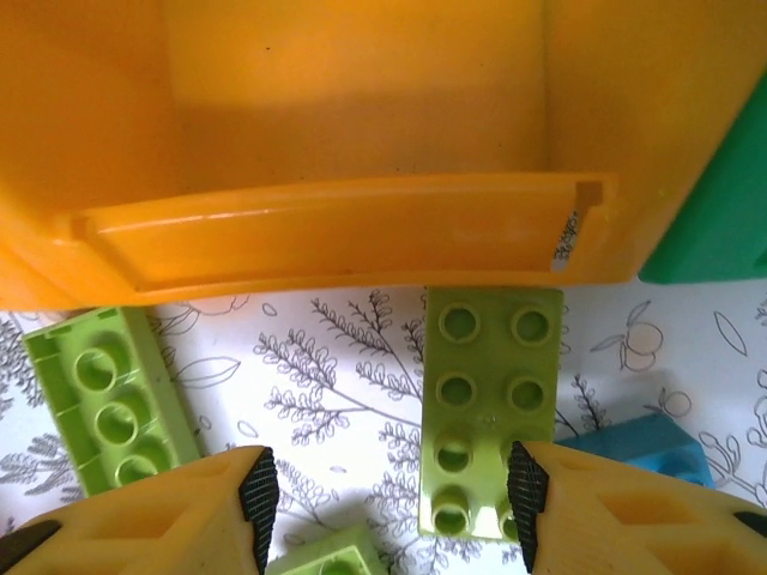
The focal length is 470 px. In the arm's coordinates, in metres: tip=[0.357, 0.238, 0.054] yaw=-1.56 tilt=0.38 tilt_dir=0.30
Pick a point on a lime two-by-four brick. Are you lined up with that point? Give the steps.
Lime two-by-four brick: pixel (489, 383)
Spot straight below the gripper: (407, 402)
Offset right in the picture: about 0.021 m
Offset up in the picture: about 0.012 m
Picture right, in the arm's axes = (cos(yaw), sin(yaw)) = (cos(-1.56), sin(-1.56)) = (0.011, -1.000)
Picture up, in the arm's axes = (-sin(yaw), cos(yaw)) = (1.000, 0.011)
Move = offset right * picture right + offset up * picture up = 0.021 * (0.011, -1.000) + 0.012 * (1.000, 0.011) = (0.012, -0.021) m
Target = tip + move = (0.357, 0.238) + (0.012, -0.021) = (0.369, 0.217) m
Length of the move = sqrt(0.012^2 + (-0.021)^2) = 0.024 m
Lined up (within 0.02 m)? 0.024 >= 0.02, so no
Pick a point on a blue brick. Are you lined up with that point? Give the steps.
Blue brick: pixel (635, 446)
Spot straight below the gripper: (407, 402)
Offset right in the picture: about 0.059 m
Offset up in the picture: about -0.008 m
Picture right, in the arm's axes = (cos(yaw), sin(yaw)) = (cos(-1.56), sin(-1.56)) = (0.011, -1.000)
Picture up, in the arm's axes = (-sin(yaw), cos(yaw)) = (1.000, 0.011)
Move = offset right * picture right + offset up * picture up = 0.059 * (0.011, -1.000) + (-0.008) * (1.000, 0.011) = (-0.007, -0.059) m
Target = tip + move = (0.357, 0.238) + (-0.007, -0.059) = (0.350, 0.179) m
Length of the move = sqrt((-0.007)^2 + (-0.059)^2) = 0.059 m
Lined up (within 0.02 m)? 0.059 >= 0.02, so no
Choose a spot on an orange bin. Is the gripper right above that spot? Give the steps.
Orange bin: pixel (336, 228)
Spot straight below the gripper: (407, 402)
Offset right in the picture: about -0.009 m
Offset up in the picture: about 0.047 m
Picture right, in the arm's axes = (cos(yaw), sin(yaw)) = (cos(-1.56), sin(-1.56)) = (0.011, -1.000)
Picture up, in the arm's axes = (-sin(yaw), cos(yaw)) = (1.000, 0.011)
Move = offset right * picture right + offset up * picture up = -0.009 * (0.011, -1.000) + 0.047 * (1.000, 0.011) = (0.047, 0.010) m
Target = tip + move = (0.357, 0.238) + (0.047, 0.010) = (0.404, 0.248) m
Length of the move = sqrt(0.047^2 + 0.010^2) = 0.048 m
Lined up (within 0.02 m)? 0.048 >= 0.02, so no
